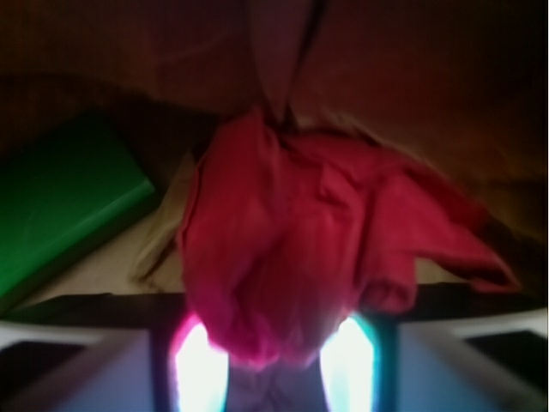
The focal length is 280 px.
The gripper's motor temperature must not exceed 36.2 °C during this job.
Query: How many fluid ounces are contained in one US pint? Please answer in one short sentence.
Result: One US pint contains 16 US fluid ounces.
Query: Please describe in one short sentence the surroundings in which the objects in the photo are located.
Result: The objects lie on a tan surface against a dark brown, creased backdrop.
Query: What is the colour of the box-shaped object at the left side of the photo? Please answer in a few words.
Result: It is green.
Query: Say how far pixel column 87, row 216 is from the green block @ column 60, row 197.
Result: ~1.0 cm.
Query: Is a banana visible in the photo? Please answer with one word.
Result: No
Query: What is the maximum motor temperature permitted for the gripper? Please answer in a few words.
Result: 36.2 °C
